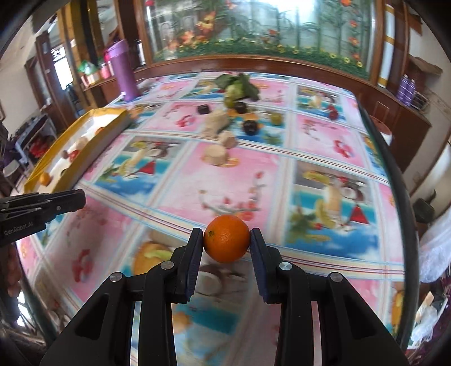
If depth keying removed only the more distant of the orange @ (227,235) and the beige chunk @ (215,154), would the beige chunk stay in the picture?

no

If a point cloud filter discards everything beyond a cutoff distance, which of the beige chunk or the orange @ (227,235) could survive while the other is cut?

the orange

